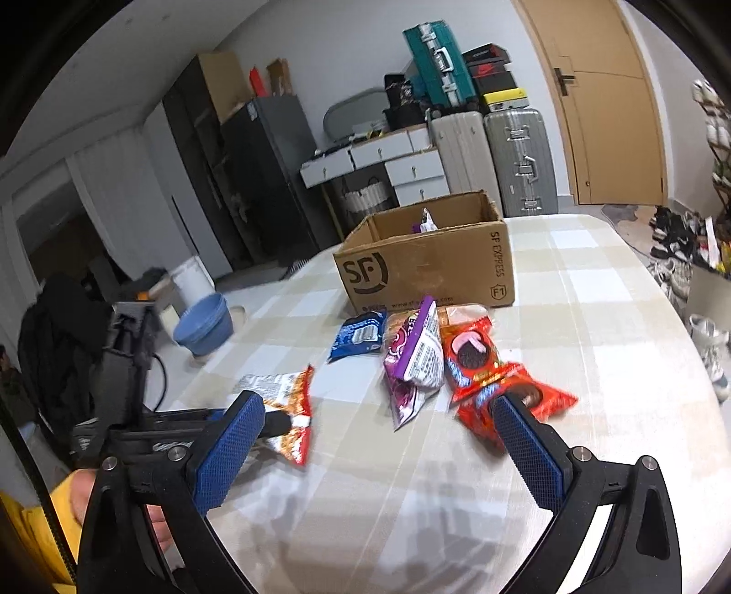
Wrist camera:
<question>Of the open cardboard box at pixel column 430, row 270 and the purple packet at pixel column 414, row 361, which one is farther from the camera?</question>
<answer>open cardboard box</answer>
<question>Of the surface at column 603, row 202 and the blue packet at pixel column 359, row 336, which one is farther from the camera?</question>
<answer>surface at column 603, row 202</answer>
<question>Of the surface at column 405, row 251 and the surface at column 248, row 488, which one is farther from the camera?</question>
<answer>surface at column 405, row 251</answer>
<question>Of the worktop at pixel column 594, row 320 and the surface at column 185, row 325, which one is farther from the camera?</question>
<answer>surface at column 185, row 325</answer>
